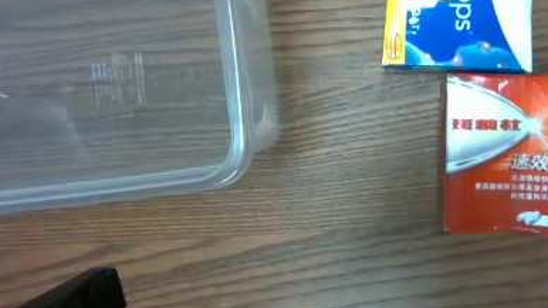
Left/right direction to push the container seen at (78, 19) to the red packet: right.
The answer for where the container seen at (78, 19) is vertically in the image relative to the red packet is up.
